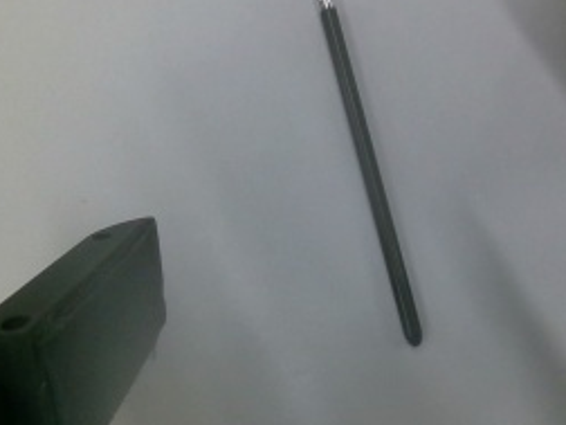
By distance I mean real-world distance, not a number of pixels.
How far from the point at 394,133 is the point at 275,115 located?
42 millimetres

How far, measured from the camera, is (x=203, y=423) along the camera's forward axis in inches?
6.77

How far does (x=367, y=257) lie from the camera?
0.16m

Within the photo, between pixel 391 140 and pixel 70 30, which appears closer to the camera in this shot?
pixel 391 140

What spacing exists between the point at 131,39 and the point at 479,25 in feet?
0.41

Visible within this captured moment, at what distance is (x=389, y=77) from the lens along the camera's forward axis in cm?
16.2

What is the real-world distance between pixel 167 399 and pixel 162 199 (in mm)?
70

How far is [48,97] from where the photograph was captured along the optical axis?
19.3 centimetres

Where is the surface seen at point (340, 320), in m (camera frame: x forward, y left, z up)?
(0.162, -0.019, -0.036)

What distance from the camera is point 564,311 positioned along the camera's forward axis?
0.14m

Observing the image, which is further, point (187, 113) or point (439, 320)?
point (187, 113)

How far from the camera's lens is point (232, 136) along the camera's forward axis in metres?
0.17

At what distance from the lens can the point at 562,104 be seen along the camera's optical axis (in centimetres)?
14.8

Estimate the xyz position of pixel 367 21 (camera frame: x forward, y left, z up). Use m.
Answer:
(0.165, -0.029, 0.066)

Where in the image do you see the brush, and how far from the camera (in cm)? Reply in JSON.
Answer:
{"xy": [362, 151], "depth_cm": 16.2}

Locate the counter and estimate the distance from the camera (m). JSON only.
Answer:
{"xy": [88, 84], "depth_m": 0.189}

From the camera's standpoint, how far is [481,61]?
155 millimetres
